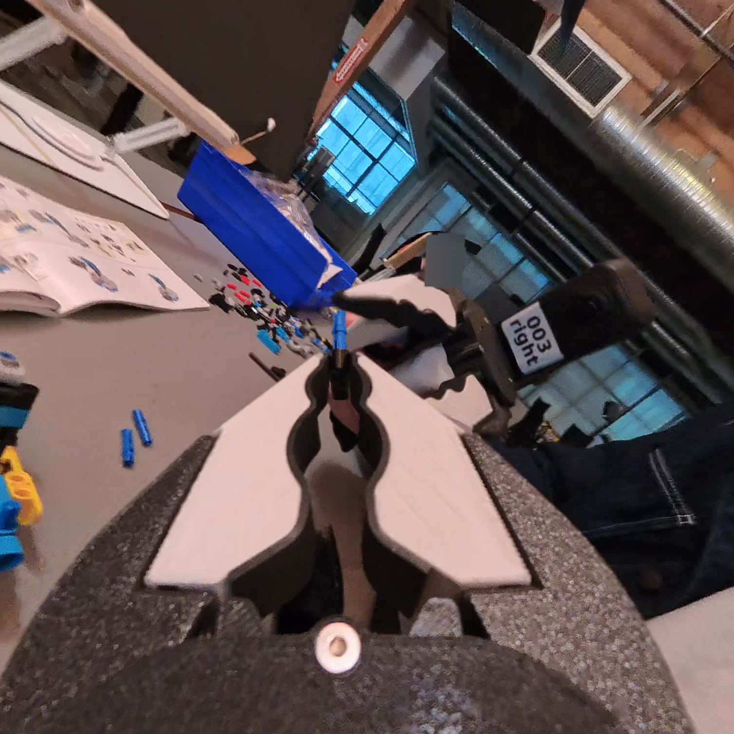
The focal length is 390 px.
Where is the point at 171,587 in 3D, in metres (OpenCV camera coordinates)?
(-0.031, 0.036, 0.059)

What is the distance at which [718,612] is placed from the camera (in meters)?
0.286

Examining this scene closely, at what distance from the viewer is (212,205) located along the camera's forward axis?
63.3 cm

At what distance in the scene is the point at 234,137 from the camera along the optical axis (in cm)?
48.3

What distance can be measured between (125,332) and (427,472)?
27.4 cm

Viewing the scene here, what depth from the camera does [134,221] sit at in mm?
441

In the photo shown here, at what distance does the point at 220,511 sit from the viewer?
0.235 feet

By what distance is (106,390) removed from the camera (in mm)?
221

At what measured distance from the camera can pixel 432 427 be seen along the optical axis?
0.097 meters

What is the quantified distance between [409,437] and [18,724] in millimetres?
78

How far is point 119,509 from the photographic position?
0.562 ft

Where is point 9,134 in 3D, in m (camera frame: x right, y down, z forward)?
(-0.339, -0.218, 0.367)

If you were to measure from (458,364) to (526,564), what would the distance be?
0.186m

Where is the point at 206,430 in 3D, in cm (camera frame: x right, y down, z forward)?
(-11.0, 4.5, 26.1)

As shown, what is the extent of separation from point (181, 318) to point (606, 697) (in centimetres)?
37.6

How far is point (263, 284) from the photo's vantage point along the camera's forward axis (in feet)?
2.085

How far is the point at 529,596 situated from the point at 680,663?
1.082 ft

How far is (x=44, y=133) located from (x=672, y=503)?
2.370ft
